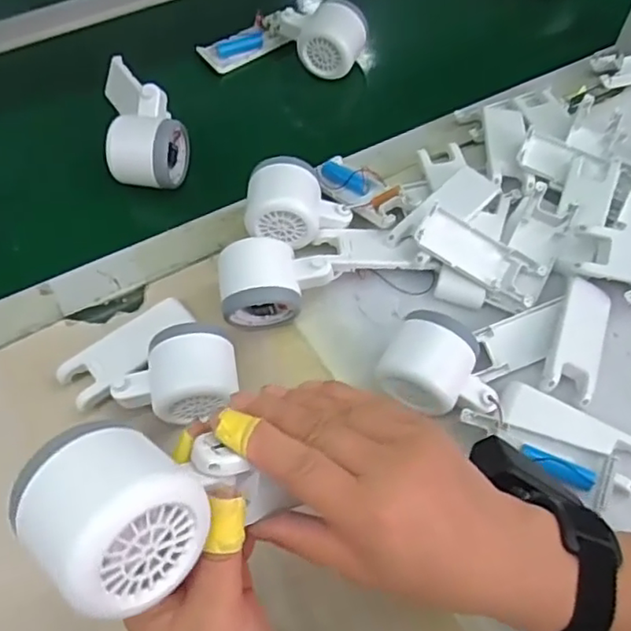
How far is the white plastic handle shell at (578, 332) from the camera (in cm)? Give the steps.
Opposite edges: (578, 276), (549, 392)
True size ≈ 9.0 cm
Size in pixels = √((578 − 549)² + (392 − 276)²) = 120 px
Focal length ≈ 610 px
Depth = focal length × true size ÷ size in pixels = 610 × 9.0 ÷ 120 = 45.8 cm
